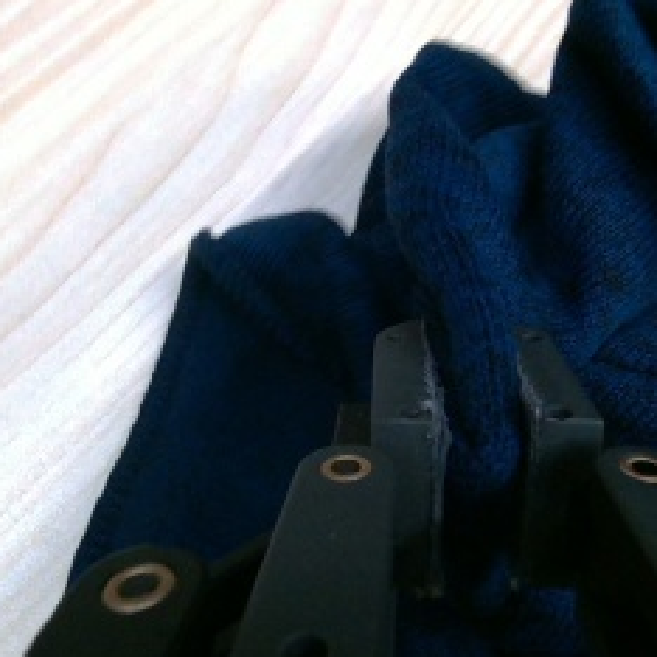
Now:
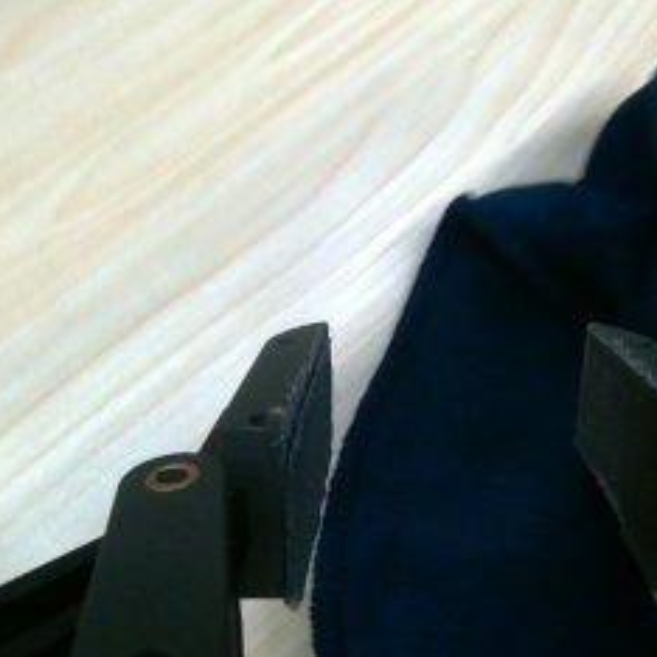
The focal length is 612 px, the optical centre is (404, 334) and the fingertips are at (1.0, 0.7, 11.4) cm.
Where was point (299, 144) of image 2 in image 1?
[16, 170]
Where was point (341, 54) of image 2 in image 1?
[69, 51]
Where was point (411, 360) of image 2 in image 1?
[157, 443]
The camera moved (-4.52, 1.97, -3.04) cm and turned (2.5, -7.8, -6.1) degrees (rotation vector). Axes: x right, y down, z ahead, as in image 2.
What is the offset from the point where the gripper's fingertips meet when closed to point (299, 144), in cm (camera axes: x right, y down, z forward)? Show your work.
Same point in image 1: (16, 170)
Lens distortion: small
With the camera's turn undone = (16, 170) rotated by (-2.5, 7.8, 6.1) degrees = (144, 176)
Parallax in x = 144 - 299 = -155 px
Pixels from centre = 144 - 404 = -260 px
Depth = (focal length * move right - pixels from centre * move ahead) / parallax = (612 * (-4.52) - (-260) * (-3.04)) / (-155) = (-2766.24 - 790.4) / (-155) = -3556.64 / (-155) = 22.9 cm
Right of the camera = (x - centre x) * depth / focal length = (299 - 404) * 22.9 / 612 = -3.9 cm
Down from the camera = (y - centre y) * depth / focal length = (144 - 334) * 22.9 / 612 = -7.1 cm
Offset = (right, down, depth) - fingertips = (-3.9, -7.1, 22.9) - (1.0, 0.7, 11.4) = (-4.9, -7.8, 11.5) cm
Would the fingertips close on that exact spot? no
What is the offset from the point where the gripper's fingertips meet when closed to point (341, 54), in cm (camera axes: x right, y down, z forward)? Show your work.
Same point in image 1: (69, 51)
Lens distortion: small
With the camera's turn undone = (69, 51) rotated by (-2.5, 7.8, 6.1) degrees = (203, 71)
Parallax in x = 203 - 341 = -138 px
Pixels from centre = 203 - 404 = -201 px
Depth = (focal length * move right - pixels from centre * move ahead) / parallax = (612 * (-4.52) - (-201) * (-3.04)) / (-138) = (-2766.24 - 611.04) / (-138) = -3377.28 / (-138) = 24.5 cm
Right of the camera = (x - centre x) * depth / focal length = (341 - 404) * 24.5 / 612 = -2.5 cm
Down from the camera = (y - centre y) * depth / focal length = (54 - 334) * 24.5 / 612 = -11.2 cm
Offset = (right, down, depth) - fingertips = (-2.5, -11.2, 24.5) - (1.0, 0.7, 11.4) = (-3.5, -11.9, 13.1) cm
Would the fingertips close on that exact spot? no
